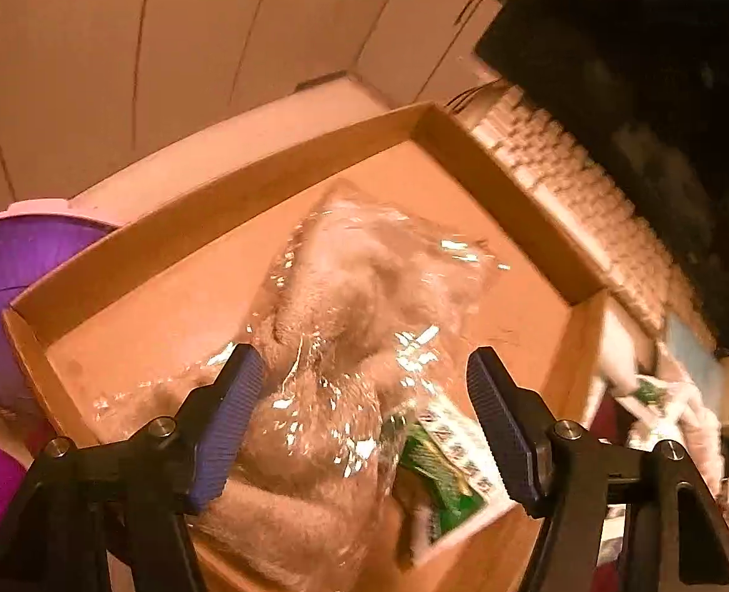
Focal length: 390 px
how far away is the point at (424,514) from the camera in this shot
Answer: 0.142 meters from the camera.
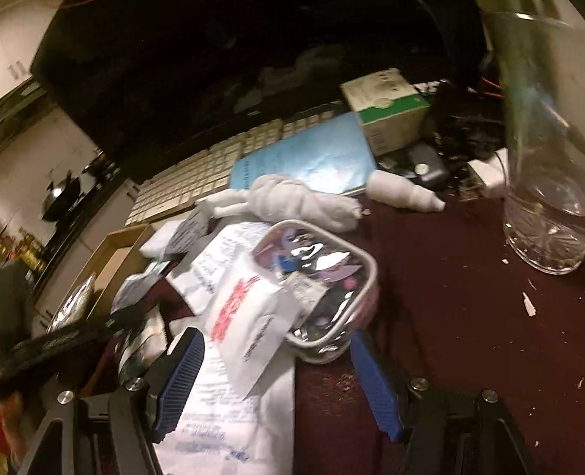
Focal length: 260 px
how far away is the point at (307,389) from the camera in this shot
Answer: 0.128 meters from the camera.
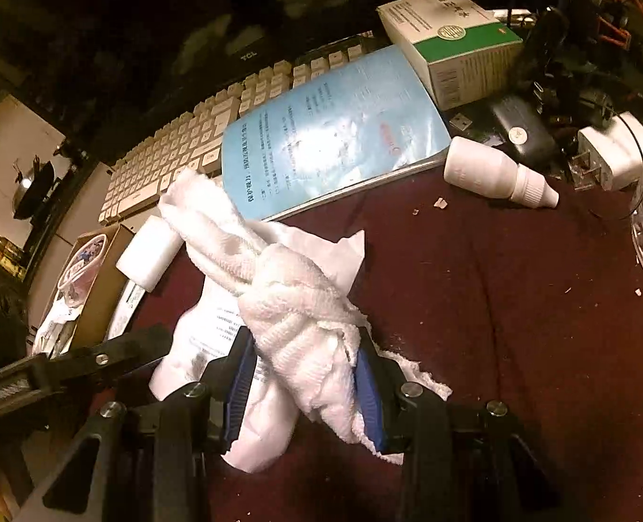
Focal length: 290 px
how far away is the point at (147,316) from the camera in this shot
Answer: 0.210 meters from the camera.
